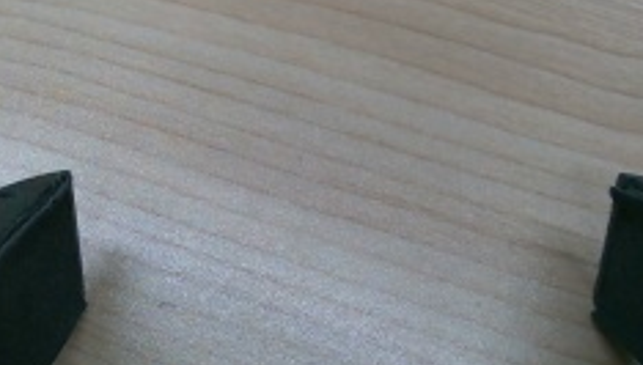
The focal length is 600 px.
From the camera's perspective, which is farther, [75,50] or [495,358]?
[75,50]

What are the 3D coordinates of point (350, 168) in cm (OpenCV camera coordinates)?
(0.5, -0.3, 11.1)

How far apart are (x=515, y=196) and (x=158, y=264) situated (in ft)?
0.212

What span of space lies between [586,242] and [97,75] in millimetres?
97

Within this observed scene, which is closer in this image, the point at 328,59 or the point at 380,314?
the point at 380,314

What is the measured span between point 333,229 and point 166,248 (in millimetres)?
30

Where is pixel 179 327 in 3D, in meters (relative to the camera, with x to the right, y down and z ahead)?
(-0.023, 0.024, 0.098)

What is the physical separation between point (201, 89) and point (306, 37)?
0.024m

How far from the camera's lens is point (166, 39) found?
0.399 feet

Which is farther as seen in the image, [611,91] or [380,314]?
[611,91]

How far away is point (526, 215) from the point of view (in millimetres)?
109

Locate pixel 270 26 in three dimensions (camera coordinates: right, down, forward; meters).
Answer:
(-0.011, -0.033, 0.124)

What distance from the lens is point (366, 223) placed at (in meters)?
0.107

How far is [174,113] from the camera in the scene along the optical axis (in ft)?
0.375

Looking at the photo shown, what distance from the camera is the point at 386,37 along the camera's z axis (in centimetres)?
12.4

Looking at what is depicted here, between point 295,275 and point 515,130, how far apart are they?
0.051 metres

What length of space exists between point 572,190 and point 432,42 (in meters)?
0.040

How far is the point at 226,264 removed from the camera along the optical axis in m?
0.103

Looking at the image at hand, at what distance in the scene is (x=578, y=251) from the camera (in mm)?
107

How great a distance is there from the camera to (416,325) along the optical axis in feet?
0.328

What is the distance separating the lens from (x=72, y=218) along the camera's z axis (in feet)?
0.266
